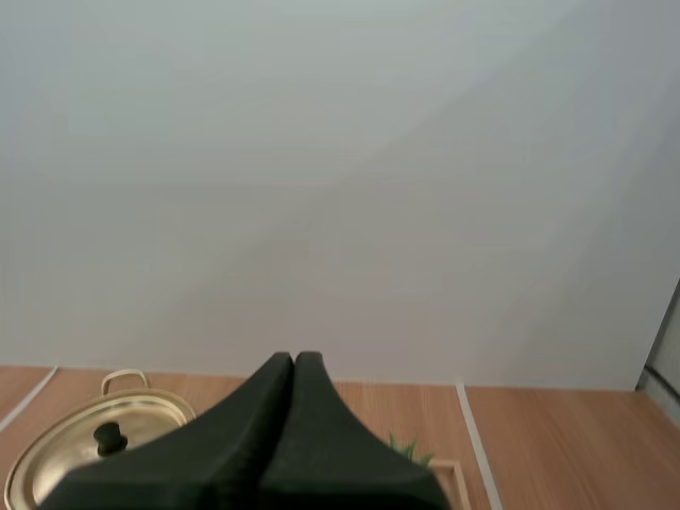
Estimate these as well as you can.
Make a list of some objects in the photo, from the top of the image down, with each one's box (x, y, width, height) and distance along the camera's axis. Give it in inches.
- gold pot with lid: [4, 369, 192, 141]; 15.6 in
- wooden tray: [429, 459, 43, 51]; 17.9 in

